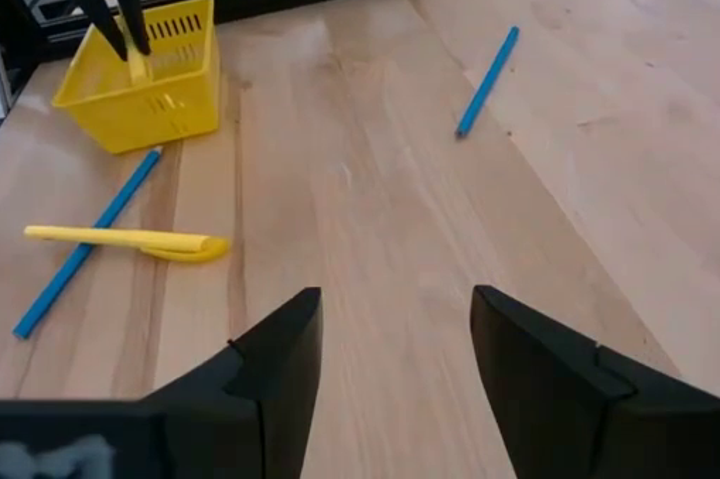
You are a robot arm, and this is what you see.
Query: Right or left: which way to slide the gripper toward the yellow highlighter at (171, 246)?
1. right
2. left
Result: 2
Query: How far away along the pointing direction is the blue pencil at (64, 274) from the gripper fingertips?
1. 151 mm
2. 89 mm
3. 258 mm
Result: 1
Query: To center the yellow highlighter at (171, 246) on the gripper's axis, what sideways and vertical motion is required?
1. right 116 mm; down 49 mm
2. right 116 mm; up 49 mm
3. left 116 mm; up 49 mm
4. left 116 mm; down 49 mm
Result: 4
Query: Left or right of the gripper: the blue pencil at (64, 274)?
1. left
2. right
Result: 1
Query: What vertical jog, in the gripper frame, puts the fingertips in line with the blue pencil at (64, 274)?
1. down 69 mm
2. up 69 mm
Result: 1
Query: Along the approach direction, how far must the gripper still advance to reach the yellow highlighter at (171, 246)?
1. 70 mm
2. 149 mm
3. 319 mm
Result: 2
